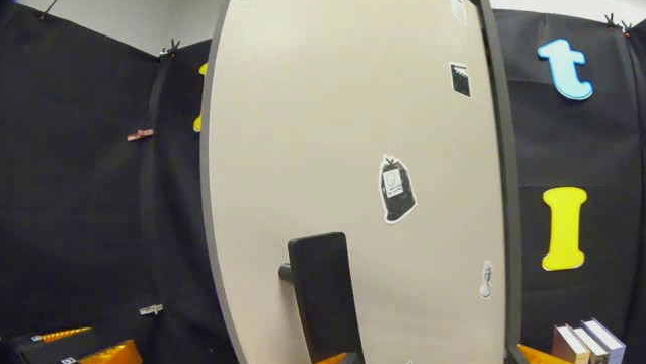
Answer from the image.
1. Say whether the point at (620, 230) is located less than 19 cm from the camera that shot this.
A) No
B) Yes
A)
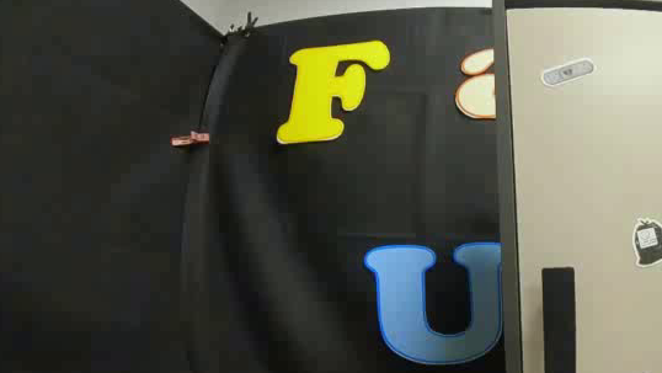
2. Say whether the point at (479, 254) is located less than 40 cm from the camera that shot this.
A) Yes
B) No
B)
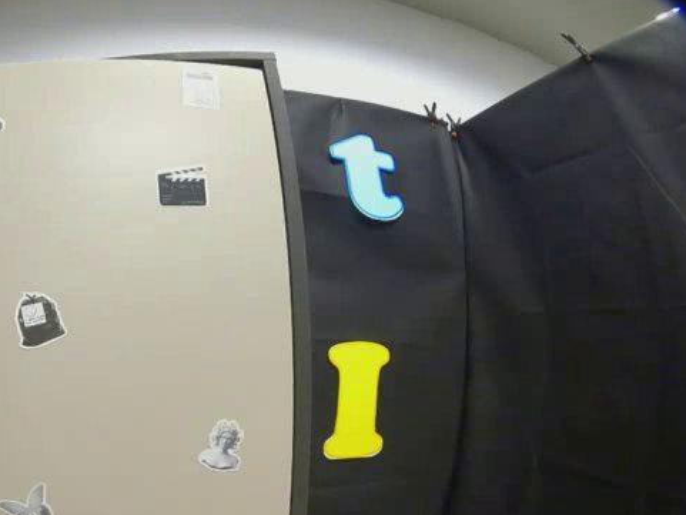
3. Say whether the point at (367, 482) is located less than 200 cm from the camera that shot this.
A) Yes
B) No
A)
